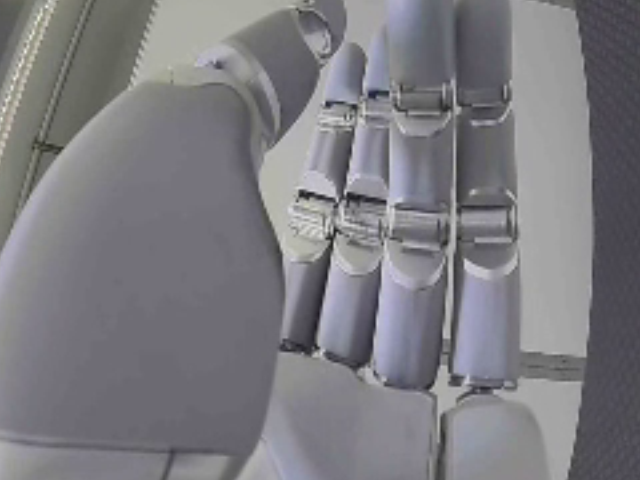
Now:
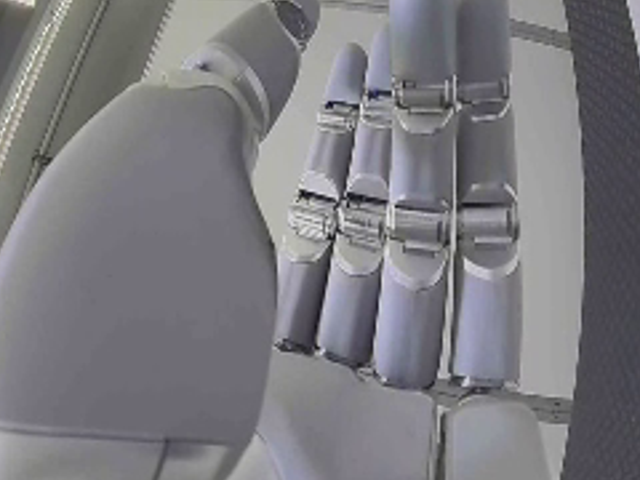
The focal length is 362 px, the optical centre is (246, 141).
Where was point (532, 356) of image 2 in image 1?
[539, 313]
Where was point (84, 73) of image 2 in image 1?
[79, 56]
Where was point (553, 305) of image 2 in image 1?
[559, 262]
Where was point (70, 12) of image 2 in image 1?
out of view
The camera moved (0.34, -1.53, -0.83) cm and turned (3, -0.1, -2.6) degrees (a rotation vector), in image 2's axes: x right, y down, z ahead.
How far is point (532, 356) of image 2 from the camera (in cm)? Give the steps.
Same point in image 1: (539, 313)
Lens distortion: too large to triangulate
Depth ≈ 67.7 cm
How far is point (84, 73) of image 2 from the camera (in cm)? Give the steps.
Same point in image 1: (79, 56)
Lens distortion: too large to triangulate
Depth ≈ 182.5 cm
